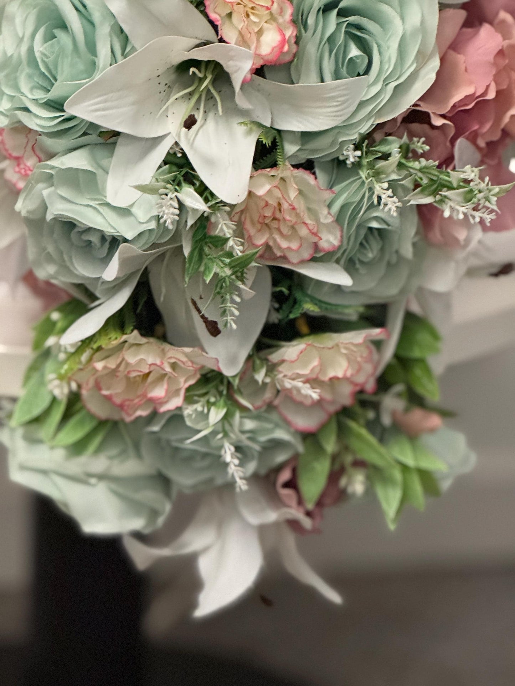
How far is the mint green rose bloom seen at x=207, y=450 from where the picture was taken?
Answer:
approximately 54.8cm
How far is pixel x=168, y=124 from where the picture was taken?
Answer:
approximately 46.4cm
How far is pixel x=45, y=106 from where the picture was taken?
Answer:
approximately 46.2cm
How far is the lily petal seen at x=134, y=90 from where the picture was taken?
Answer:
approximately 45.4cm
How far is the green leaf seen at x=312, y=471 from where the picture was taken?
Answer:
approximately 58.1cm
